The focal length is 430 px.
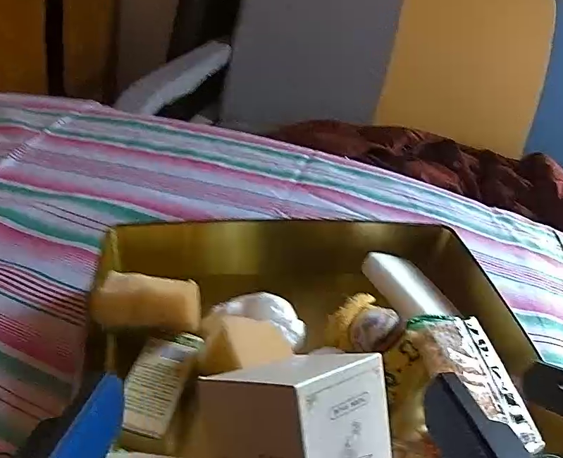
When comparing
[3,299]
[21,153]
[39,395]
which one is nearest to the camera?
[39,395]

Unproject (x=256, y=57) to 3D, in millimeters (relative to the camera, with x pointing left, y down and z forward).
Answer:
(60, -419, 1001)

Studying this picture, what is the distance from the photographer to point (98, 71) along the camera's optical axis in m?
1.247

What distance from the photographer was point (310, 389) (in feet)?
0.417

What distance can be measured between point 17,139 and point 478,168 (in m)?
0.861

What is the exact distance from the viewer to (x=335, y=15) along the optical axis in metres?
0.926

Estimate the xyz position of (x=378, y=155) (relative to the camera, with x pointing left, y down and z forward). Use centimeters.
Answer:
(-16.2, -12.4, 71.2)

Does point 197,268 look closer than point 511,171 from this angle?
Yes

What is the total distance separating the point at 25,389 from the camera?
227 millimetres

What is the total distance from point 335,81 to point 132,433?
3.063ft

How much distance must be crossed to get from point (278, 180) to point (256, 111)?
63.3 cm

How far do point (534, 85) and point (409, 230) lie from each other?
0.818 meters

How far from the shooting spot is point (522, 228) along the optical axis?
490 mm

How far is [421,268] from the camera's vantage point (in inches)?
14.35

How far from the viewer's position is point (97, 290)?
0.234 meters

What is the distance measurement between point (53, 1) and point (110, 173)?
33.01 inches

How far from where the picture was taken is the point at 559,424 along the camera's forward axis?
212 mm

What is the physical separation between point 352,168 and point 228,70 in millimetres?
635

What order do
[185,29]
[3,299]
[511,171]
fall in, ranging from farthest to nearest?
[185,29]
[511,171]
[3,299]

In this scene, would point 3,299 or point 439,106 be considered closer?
point 3,299

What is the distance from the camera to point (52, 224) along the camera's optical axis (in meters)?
0.360

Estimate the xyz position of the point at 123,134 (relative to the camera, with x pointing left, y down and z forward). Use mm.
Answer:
(200, -122, 519)

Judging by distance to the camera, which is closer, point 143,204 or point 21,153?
point 143,204
